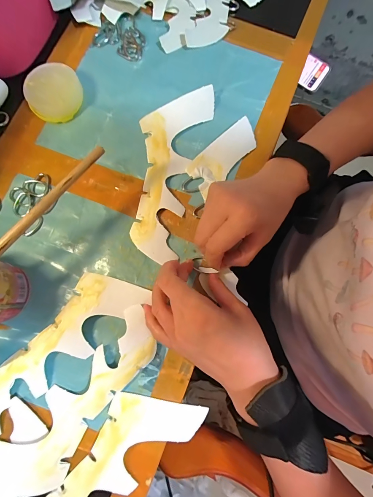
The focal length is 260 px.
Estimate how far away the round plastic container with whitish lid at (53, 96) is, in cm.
31.3
